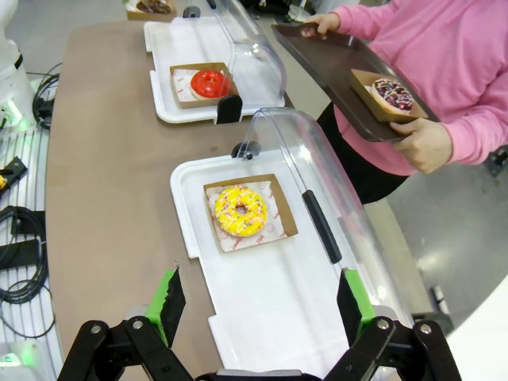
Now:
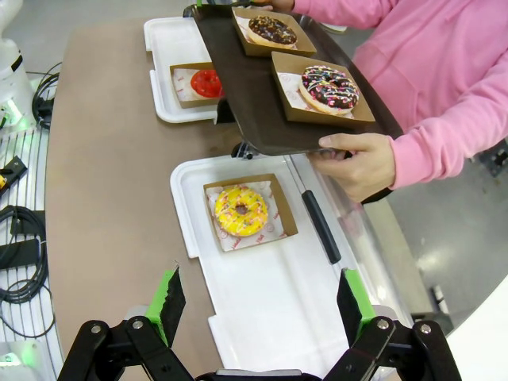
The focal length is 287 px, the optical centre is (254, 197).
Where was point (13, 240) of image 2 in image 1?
[13, 241]
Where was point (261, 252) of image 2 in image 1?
[261, 252]
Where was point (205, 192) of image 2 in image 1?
[205, 192]
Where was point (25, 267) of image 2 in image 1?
[26, 267]
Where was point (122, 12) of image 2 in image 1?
[122, 13]
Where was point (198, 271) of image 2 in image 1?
[198, 272]
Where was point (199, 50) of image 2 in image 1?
[199, 50]
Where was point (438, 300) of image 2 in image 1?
[438, 300]
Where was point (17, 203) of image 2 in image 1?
[17, 203]
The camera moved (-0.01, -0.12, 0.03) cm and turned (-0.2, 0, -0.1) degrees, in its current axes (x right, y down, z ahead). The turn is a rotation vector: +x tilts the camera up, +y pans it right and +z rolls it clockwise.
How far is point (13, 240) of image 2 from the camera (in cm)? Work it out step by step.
Match in image 1: (13, 241)
Lens distortion: too large to triangulate
Depth by eye ≈ 50.4 cm
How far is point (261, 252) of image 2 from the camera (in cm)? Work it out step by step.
Match in image 1: (261, 252)
Lens distortion: small
Without the rotation = (261, 252) rotated by (0.2, 0, 0.1) degrees = (261, 251)
Parallax in y = 251 − 252 = -1 px, too small to triangulate
Depth by eye ≈ 50.3 cm
